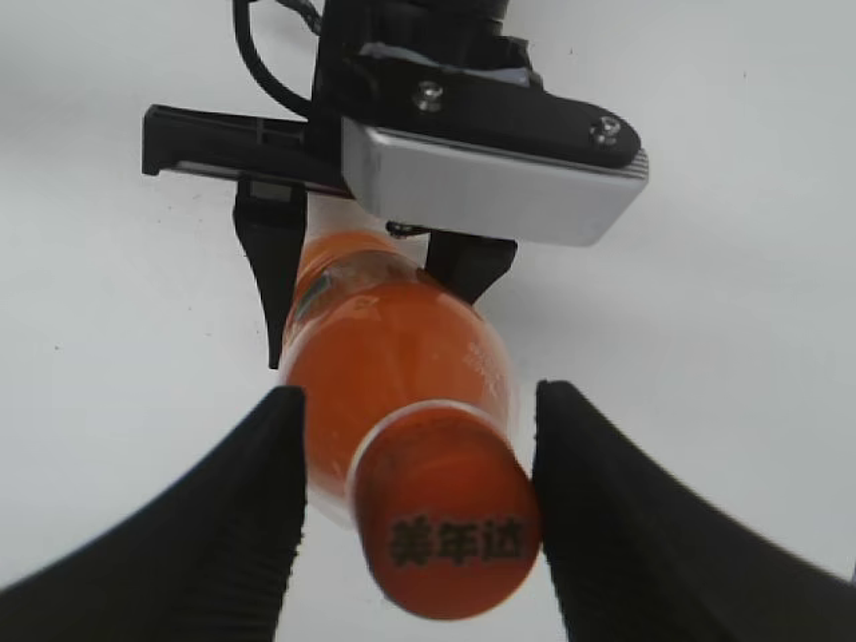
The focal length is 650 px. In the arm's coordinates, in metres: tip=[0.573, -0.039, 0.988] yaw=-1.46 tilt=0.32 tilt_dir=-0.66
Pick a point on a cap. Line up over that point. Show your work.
Cap: at (444, 530)
Where the gripper would land: (424, 435)
Offset right in the picture ≈ -0.002 m
Offset up in the picture ≈ -0.007 m
Picture right, in the arm's axes = (cos(yaw), sin(yaw)) = (cos(-1.46), sin(-1.46)) = (0.111, -0.994)
Picture up, in the arm's axes = (-sin(yaw), cos(yaw)) = (0.994, 0.111)
Move = offset right × picture right + offset up × picture up = -0.002 × (0.111, -0.994) + (-0.007) × (0.994, 0.111) = (-0.007, 0.001) m
Target = tip + move = (0.573, -0.039) + (-0.007, 0.001) = (0.566, -0.038) m
Length of the move = √((-0.007)² + 0.001²) = 0.007 m
Lined up before moving (within 0.02 m)? 0.007 < 0.02, so yes
